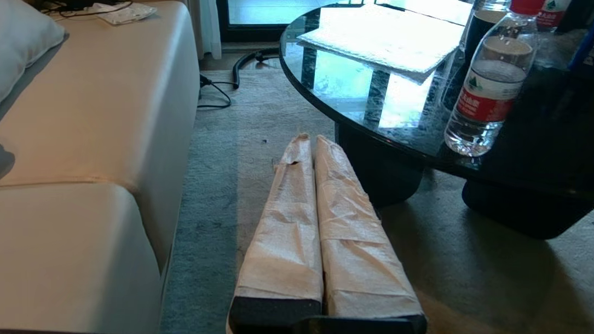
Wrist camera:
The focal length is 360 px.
[INFO] nearest pick (pixel (586, 111), pixel (306, 49)): pixel (586, 111)
[INFO] deeper of pixel (205, 174) and pixel (44, 145): pixel (205, 174)
[INFO] est. distance pixel (231, 107) to pixel (205, 174): 401 mm
[INFO] front-most of pixel (182, 6), pixel (231, 107): pixel (182, 6)
[INFO] pixel (182, 6) distance from pixel (44, 145): 663 mm
[INFO] pixel (443, 301) depth: 818 mm
[INFO] distance between pixel (443, 301) and pixel (306, 49): 645 mm
